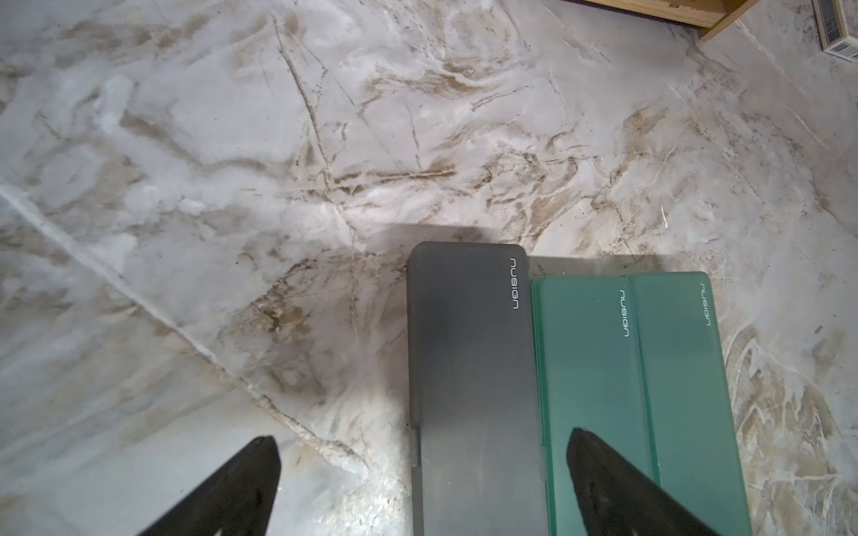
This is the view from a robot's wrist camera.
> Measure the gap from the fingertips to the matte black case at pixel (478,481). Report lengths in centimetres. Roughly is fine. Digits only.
7
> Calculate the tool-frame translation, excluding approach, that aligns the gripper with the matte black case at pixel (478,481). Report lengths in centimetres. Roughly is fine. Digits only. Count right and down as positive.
[3, 6]
